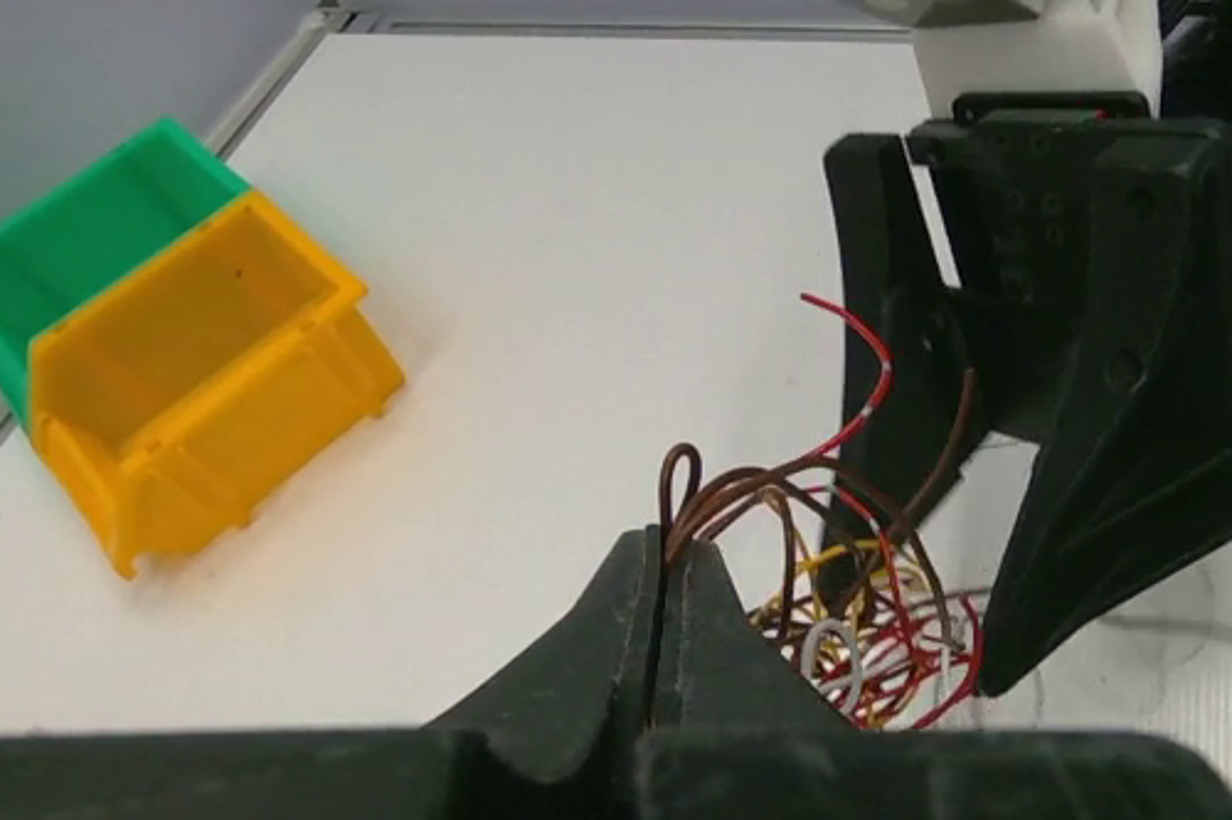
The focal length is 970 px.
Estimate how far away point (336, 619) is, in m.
0.461
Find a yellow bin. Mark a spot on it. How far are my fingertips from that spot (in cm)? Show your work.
Where the fingertips would meet: pixel (671, 552), depth ≈ 14.9 cm
Yellow bin: pixel (168, 451), depth ≈ 44.4 cm
Forward = object depth − fingertip depth = 44.4 − 14.9 = 29.5 cm
Right of the fingertips ≈ -24.5 cm
Down from the fingertips ≈ -1.4 cm
Distance = √(forward² + right² + down²) = √(29.5² + (-24.5)² + (-1.4)²) = 38.4 cm
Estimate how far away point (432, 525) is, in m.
0.482
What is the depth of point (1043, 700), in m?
0.382
